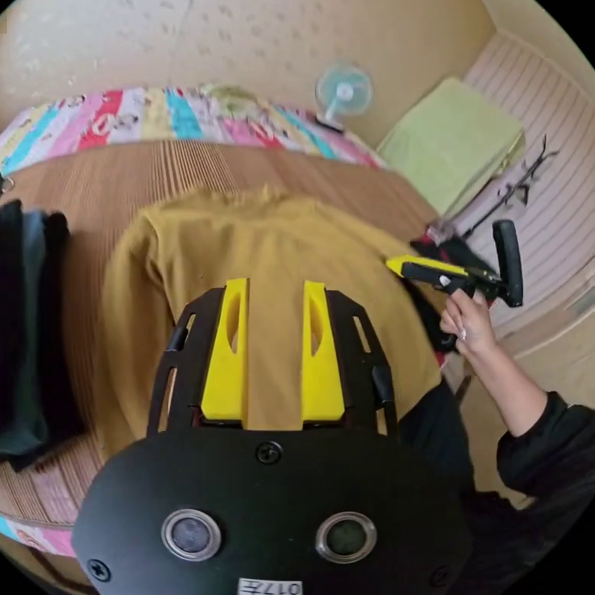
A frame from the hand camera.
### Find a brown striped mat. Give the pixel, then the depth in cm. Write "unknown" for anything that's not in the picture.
(138, 179), 35.4 cm

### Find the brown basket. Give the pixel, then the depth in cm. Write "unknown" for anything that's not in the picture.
unknown

